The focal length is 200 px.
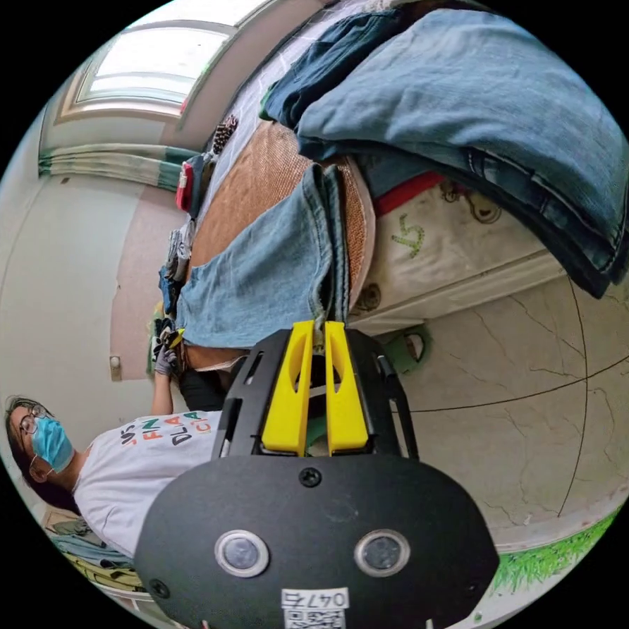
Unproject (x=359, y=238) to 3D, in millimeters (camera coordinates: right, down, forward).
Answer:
(57, -98, 242)

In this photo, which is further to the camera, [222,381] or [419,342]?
[222,381]

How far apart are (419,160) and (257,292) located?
1.273ft

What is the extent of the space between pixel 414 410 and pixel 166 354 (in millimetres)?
1663

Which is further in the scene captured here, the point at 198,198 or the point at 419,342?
the point at 198,198

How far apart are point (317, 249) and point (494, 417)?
3.049 ft

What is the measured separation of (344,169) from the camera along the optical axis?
267 mm

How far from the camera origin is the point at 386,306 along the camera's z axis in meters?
0.253

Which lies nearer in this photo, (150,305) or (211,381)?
(211,381)

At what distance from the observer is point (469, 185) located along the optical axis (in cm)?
14.2

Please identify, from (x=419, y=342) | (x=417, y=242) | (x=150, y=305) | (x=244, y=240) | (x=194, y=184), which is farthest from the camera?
(x=150, y=305)

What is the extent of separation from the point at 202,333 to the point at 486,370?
1.220 meters

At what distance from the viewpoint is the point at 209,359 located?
798mm

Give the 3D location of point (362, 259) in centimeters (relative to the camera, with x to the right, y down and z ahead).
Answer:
(5.9, -6.9, 23.9)

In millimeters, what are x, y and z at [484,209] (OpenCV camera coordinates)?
(176, -116, 147)

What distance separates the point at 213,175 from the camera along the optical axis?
45.10 inches

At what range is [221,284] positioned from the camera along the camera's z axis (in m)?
0.640

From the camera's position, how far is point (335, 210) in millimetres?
279

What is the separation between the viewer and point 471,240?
0.543 feet

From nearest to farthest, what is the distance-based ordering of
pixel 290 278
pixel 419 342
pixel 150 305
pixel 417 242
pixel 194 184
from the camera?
pixel 417 242
pixel 290 278
pixel 419 342
pixel 194 184
pixel 150 305

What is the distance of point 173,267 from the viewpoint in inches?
55.51

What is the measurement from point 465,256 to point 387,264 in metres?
0.095

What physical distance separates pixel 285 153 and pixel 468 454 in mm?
1304
